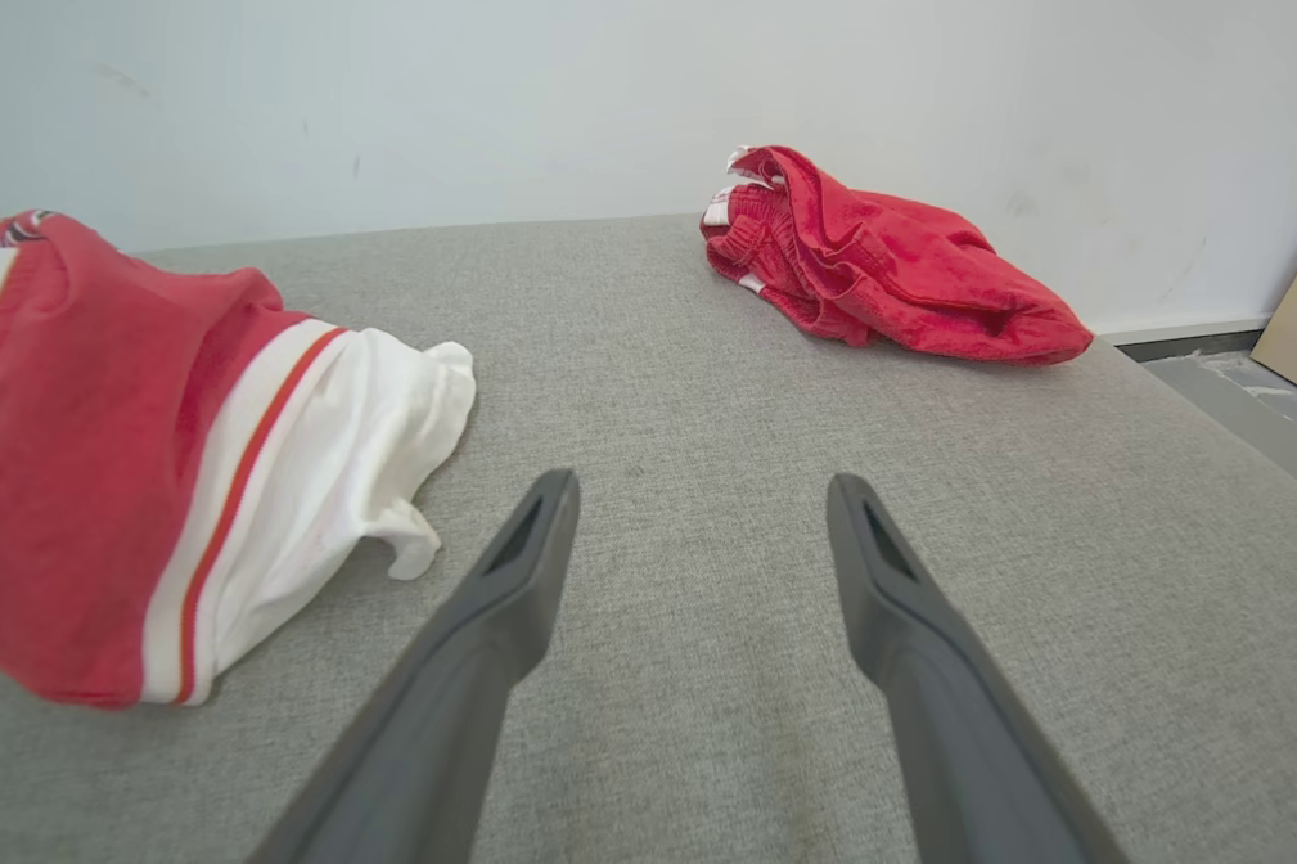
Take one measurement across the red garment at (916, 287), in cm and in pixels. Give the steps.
True span ~ 20.8 cm
Edges: (711, 206), (1081, 352)
Span in pixels = sqrt((1081 - 711)**2 + (352 - 206)**2) = 398 px
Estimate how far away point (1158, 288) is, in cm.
92.6
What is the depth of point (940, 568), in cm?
20.3
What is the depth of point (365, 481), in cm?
16.6
